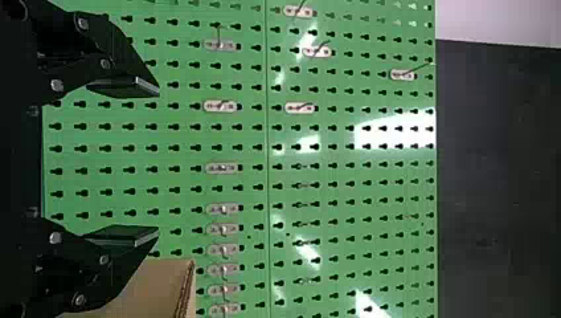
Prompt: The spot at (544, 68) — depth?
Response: 1.159 meters

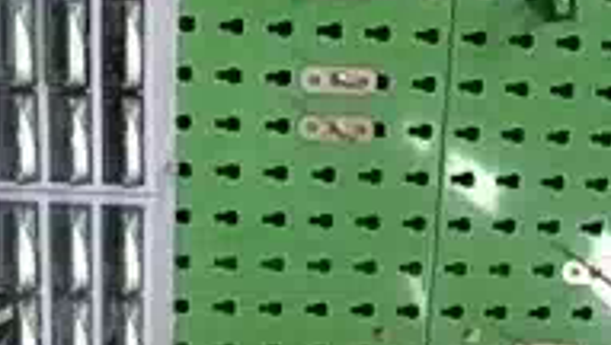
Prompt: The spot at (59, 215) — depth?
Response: 0.671 meters

